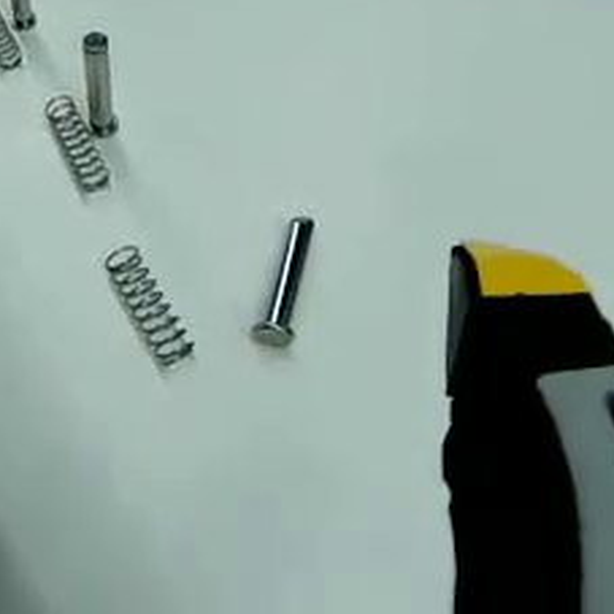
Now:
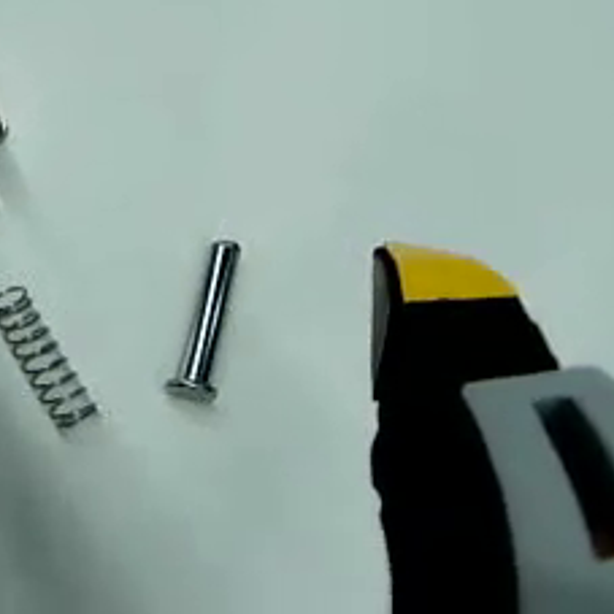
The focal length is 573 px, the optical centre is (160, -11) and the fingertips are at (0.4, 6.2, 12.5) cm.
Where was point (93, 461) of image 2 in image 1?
[190, 390]
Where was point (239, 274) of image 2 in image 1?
[313, 244]
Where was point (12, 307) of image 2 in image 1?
[125, 264]
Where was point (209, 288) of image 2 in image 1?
[287, 254]
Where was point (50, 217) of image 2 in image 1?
[156, 195]
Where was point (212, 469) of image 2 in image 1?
[290, 399]
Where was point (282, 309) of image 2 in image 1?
[348, 275]
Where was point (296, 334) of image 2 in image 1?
[360, 295]
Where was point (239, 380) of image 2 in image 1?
[312, 327]
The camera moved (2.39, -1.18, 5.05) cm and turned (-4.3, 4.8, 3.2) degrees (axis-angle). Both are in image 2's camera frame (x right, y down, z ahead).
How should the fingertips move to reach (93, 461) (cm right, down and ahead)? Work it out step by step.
Same point in image 1: (190, 390)
Lens distortion: too large to triangulate
Depth by eye ≈ 13.2 cm
Right of the camera ≈ -2.1 cm
Down from the camera ≈ 14.6 cm
Offset = (right, down, depth) - fingertips = (-2.1, 14.6, 13.2) - (0.4, 6.2, 12.5) = (-2.5, 8.4, 0.7) cm
Is that point where the fingertips would close? no
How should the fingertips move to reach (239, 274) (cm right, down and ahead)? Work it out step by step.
Same point in image 1: (313, 244)
Lens distortion: noticeable, but triangulation still works here
Without the rotation = (313, 244) rotated by (4.3, -4.8, -3.2) degrees = (271, 183)
Shift in y = 183 - 274 = -91 px
Pixels from centre = 183 - (-11) = 194 px
Depth = (focal length * move down - pixels from centre * move ahead) / shift = (573 * (-1.18) - 194 * 5.05) / (-91) = (-676.14 - 979.7) / (-91) = -1655.84 / (-91) = 18.2 cm
Right of the camera ≈ 2.8 cm
Down from the camera ≈ 10.0 cm
Offset = (right, down, depth) - fingertips = (2.8, 10.0, 18.2) - (0.4, 6.2, 12.5) = (2.4, 3.8, 5.7) cm
Is that point where the fingertips would close? no
